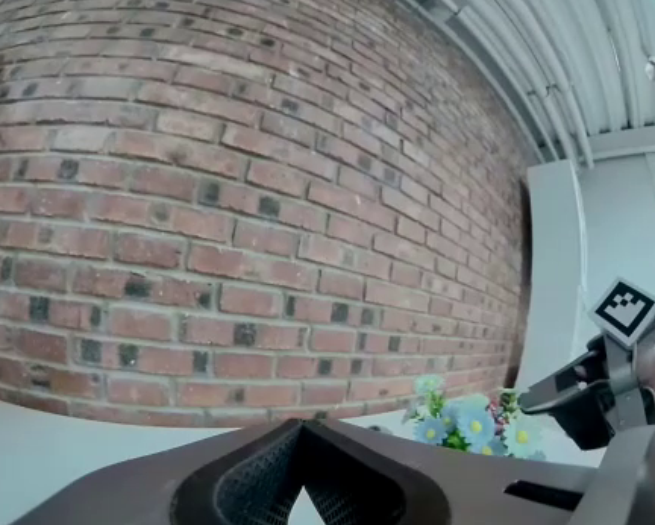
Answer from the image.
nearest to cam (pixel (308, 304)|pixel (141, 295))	pixel (141, 295)
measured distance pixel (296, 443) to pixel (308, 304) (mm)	357
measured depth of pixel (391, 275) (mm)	555
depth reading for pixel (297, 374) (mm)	410
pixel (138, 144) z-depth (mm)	304
